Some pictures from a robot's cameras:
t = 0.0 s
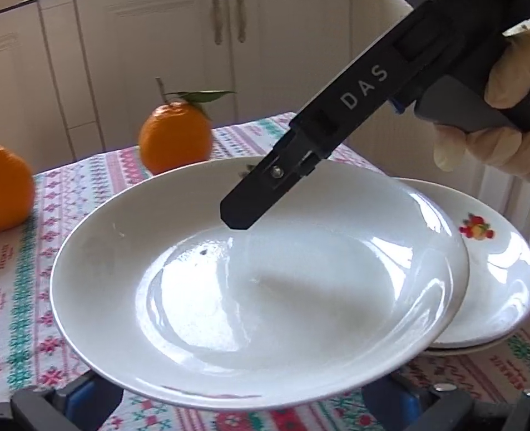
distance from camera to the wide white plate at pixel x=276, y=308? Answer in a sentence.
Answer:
The wide white plate at pixel x=276, y=308 appears at a camera distance of 17.2 centimeters.
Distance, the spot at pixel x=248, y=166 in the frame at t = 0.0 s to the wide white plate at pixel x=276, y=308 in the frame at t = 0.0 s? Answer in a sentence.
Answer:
The distance separating the spot at pixel x=248, y=166 in the frame at t = 0.0 s and the wide white plate at pixel x=276, y=308 in the frame at t = 0.0 s is roughly 9.8 centimeters.
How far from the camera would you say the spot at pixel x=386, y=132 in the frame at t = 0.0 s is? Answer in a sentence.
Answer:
The range from the camera to the spot at pixel x=386, y=132 in the frame at t = 0.0 s is 116.7 centimeters.
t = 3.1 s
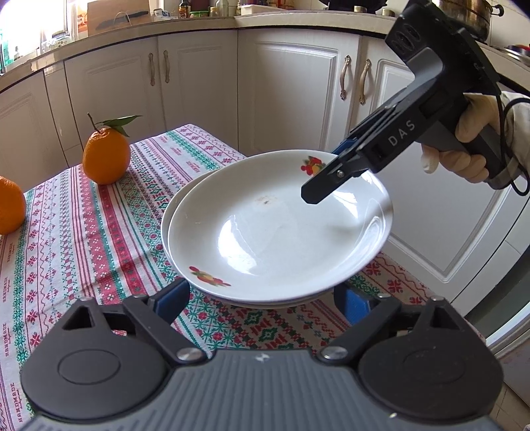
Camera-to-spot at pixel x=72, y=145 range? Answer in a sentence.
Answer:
Measured from the camera, the spot at pixel x=72, y=145 is 73.2 centimeters away.
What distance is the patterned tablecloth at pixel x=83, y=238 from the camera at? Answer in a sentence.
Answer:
The depth at the patterned tablecloth at pixel x=83, y=238 is 23.3 centimeters.
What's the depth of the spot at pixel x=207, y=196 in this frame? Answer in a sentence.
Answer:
The spot at pixel x=207, y=196 is at a depth of 20.6 centimeters.
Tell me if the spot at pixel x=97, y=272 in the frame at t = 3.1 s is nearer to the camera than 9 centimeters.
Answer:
nope
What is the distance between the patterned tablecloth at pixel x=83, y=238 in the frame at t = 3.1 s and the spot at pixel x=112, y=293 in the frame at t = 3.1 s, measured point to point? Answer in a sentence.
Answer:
The distance of the patterned tablecloth at pixel x=83, y=238 in the frame at t = 3.1 s from the spot at pixel x=112, y=293 in the frame at t = 3.1 s is about 9.8 centimeters.
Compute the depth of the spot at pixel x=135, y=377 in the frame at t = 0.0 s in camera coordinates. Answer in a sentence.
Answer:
Looking through the camera, the spot at pixel x=135, y=377 in the frame at t = 0.0 s is about 11.6 centimeters away.
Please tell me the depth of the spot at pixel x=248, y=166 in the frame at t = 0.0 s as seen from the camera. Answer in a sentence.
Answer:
Relative to the camera, the spot at pixel x=248, y=166 in the frame at t = 0.0 s sits at a depth of 24.2 centimeters.
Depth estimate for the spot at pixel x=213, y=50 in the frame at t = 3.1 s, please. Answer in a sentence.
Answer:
The camera's distance to the spot at pixel x=213, y=50 in the frame at t = 3.1 s comes out to 87.7 centimeters.
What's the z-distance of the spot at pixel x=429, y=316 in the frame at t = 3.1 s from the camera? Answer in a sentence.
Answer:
The camera is separated from the spot at pixel x=429, y=316 in the frame at t = 3.1 s by 7.0 centimeters.
